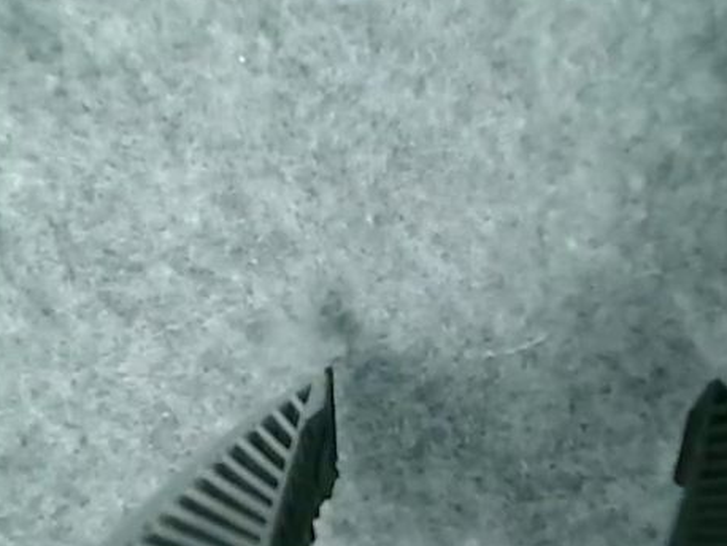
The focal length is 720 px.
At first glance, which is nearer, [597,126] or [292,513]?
[292,513]

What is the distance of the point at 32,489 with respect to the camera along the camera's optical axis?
13.5 cm

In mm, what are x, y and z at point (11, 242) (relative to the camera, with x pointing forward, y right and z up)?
(126, -59, 5)

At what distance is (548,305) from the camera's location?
12.4 cm

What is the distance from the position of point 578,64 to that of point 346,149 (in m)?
0.040

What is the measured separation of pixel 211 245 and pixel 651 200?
0.075 metres

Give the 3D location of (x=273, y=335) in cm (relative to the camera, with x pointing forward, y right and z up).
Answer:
(12.8, -1.6, -1.1)

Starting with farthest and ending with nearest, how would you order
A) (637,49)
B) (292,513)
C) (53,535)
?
(53,535), (637,49), (292,513)

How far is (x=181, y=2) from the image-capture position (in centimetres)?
11.8

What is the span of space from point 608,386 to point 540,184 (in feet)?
0.127

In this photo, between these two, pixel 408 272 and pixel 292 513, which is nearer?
pixel 292 513

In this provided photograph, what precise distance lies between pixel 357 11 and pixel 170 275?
54mm

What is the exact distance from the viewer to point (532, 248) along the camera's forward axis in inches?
4.82

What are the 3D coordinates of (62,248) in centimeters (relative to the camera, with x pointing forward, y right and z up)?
(12.6, -5.1, 0.4)

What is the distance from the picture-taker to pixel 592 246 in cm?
12.2

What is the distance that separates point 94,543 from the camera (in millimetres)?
137

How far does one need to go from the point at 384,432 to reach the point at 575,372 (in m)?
0.036

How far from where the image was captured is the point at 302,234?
0.124 m

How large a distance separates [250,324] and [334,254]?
2.0 cm

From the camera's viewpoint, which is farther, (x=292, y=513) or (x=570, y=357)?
(x=570, y=357)

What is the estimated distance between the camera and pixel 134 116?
122 millimetres

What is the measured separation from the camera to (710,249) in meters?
0.122

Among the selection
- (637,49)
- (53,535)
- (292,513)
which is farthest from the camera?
(53,535)
